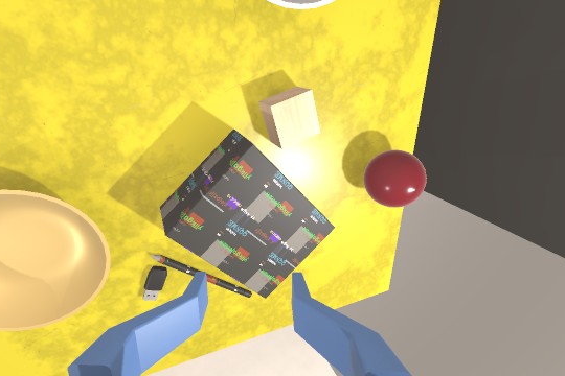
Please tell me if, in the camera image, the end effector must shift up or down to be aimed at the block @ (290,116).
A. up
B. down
A. up
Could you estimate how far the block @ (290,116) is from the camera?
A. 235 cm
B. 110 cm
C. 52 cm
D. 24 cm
D. 24 cm
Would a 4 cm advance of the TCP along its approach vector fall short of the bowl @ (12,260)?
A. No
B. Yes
B. Yes
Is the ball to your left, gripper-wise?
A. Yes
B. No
B. No
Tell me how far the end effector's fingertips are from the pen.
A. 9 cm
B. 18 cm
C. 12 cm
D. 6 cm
B. 18 cm
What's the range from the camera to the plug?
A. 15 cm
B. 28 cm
B. 28 cm
